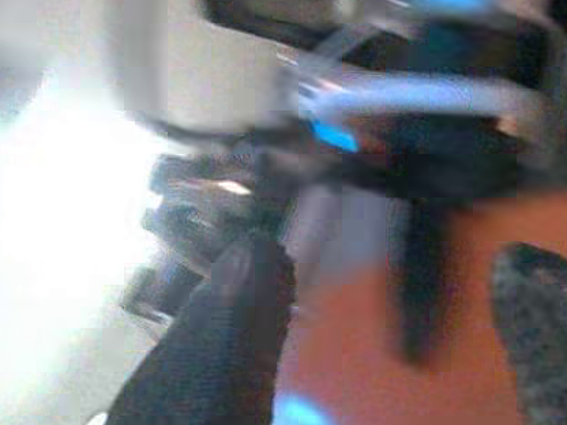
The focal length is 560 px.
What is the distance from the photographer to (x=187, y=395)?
0.065 metres

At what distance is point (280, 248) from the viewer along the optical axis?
0.324 ft

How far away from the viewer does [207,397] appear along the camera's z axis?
2.55 inches

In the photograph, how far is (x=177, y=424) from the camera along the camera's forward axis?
0.063 metres

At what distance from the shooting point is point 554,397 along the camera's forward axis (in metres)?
0.071

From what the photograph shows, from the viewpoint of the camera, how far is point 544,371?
0.245 ft

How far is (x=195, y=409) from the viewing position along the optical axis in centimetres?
6.4

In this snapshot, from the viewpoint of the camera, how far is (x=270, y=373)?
83mm
